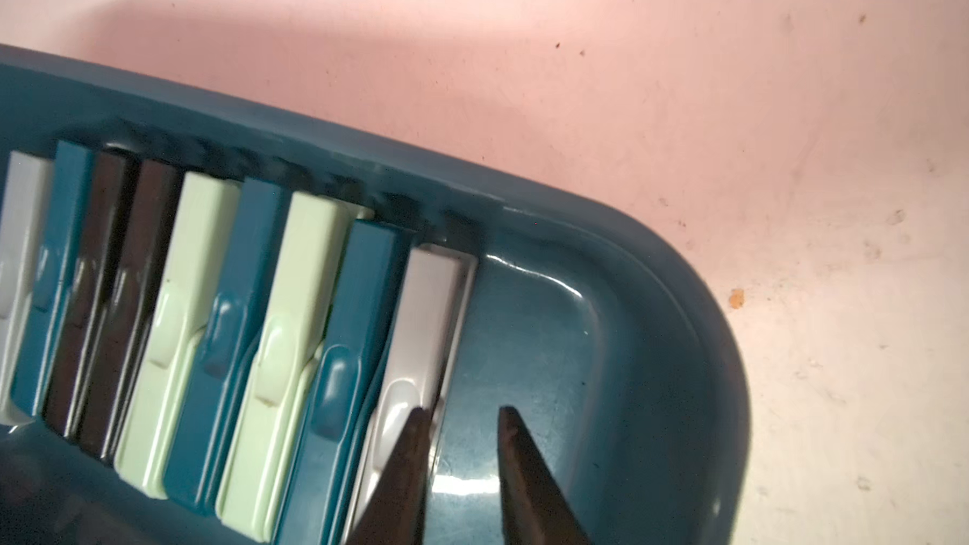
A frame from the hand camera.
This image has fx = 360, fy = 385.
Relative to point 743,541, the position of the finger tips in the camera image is higher.
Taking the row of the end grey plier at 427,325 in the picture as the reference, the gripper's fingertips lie below it.
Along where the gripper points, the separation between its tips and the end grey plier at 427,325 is 0.05 m.
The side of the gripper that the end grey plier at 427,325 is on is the left.
